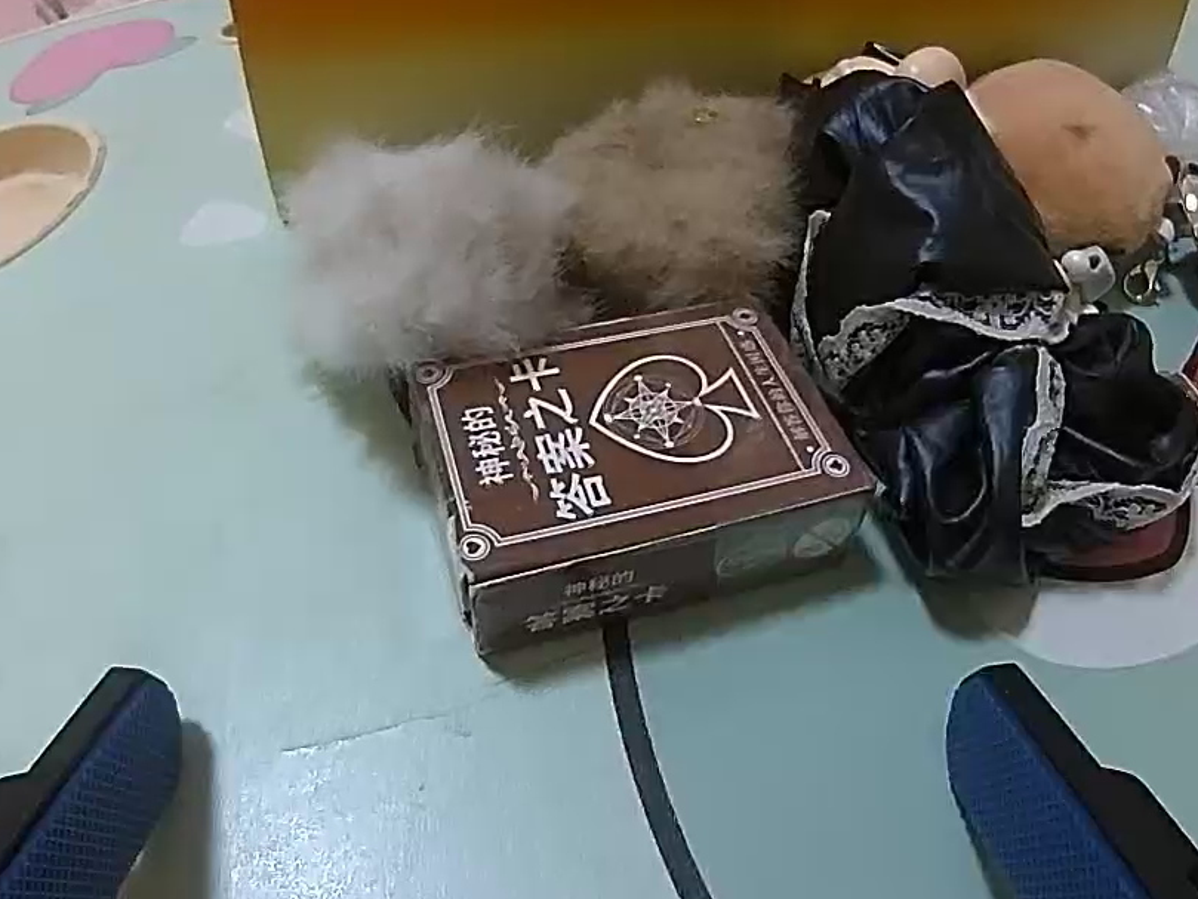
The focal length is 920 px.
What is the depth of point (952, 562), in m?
0.112
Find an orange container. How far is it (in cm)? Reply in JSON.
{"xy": [702, 2], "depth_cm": 15.8}
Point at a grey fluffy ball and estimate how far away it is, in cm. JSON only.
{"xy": [421, 261], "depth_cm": 11.8}
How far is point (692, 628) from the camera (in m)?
0.119
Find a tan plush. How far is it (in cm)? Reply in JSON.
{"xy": [1072, 142], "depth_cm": 15.6}
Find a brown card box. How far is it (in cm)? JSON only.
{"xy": [643, 468], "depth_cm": 11.2}
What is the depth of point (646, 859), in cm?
9.8
